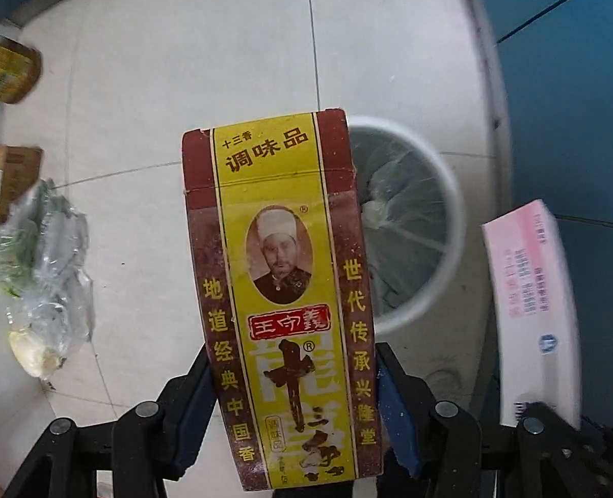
(1) Is the spot at <30, 197> nearer to the point the photo was taken from than the spot at <506, 74>? Yes or no?
Solution: No.
(2) Which is closer to where the photo was taken from, the spot at <327, 274> or the spot at <315, 9>? Reply in plain English.
Solution: The spot at <327, 274> is the nearer one.
(3) How much distance separates the camera from the spot at <481, 93>? Reply in plain English.
Solution: About 54.9 cm from the camera.
(4) Can you tell how far the spot at <328, 5> is from the camera? Reply in plain English.
Solution: 51.4 cm, roughly.
(5) So how far away from us is the spot at <34, 345> in this picture? Reply in plain English.
Solution: It's about 52.4 cm away.
